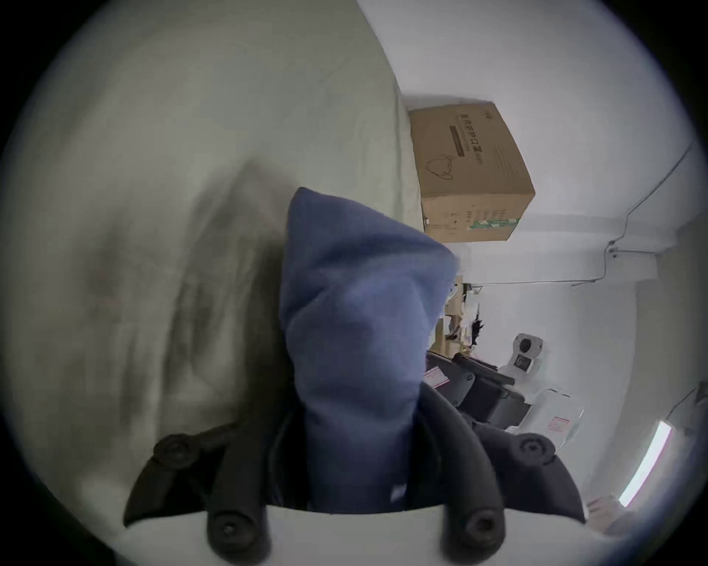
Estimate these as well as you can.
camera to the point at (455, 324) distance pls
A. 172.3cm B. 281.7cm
A
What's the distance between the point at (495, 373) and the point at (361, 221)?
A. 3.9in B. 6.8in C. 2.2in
B
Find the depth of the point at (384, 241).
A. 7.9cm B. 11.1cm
A
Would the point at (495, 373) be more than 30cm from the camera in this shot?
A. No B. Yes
A
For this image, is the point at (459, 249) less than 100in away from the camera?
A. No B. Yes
B
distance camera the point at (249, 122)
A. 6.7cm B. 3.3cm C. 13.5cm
A
